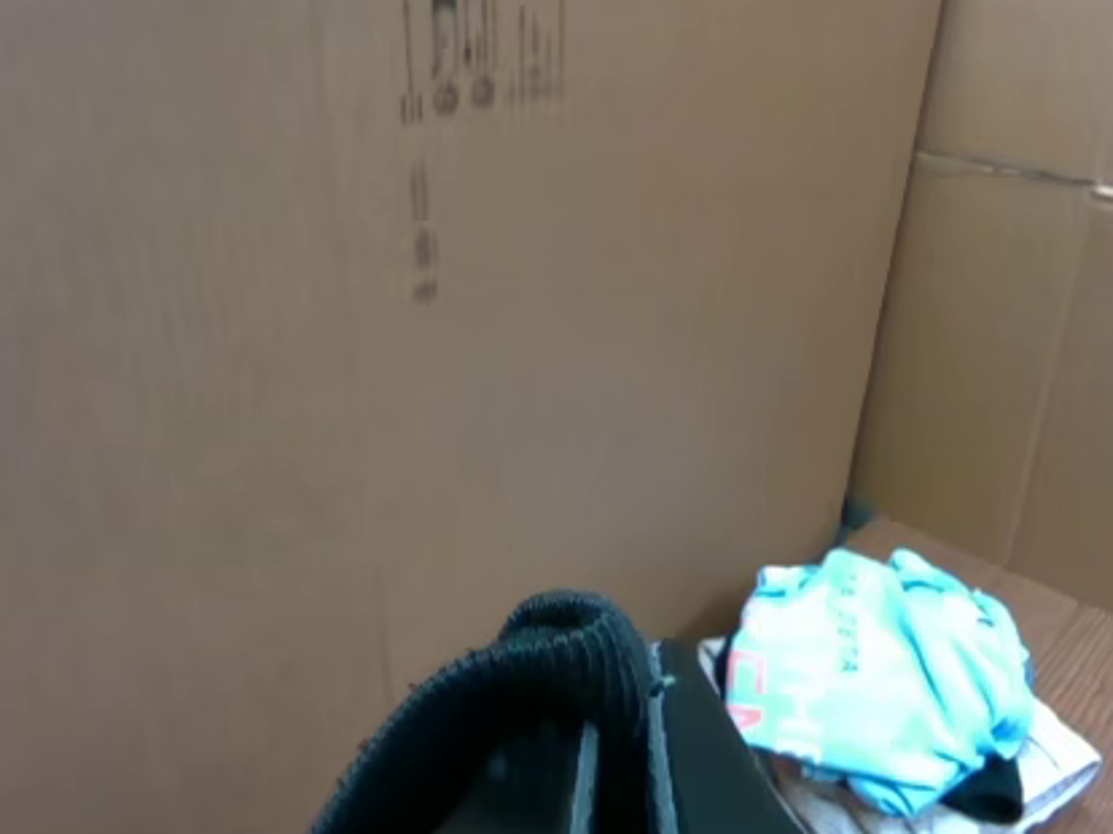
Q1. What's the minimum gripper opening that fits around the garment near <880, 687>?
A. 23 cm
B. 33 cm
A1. A.

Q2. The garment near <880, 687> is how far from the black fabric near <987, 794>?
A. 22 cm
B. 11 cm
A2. B.

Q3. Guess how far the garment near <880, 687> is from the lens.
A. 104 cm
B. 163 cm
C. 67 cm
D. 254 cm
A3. C.

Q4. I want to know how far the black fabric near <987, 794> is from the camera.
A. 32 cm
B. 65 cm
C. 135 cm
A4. B.

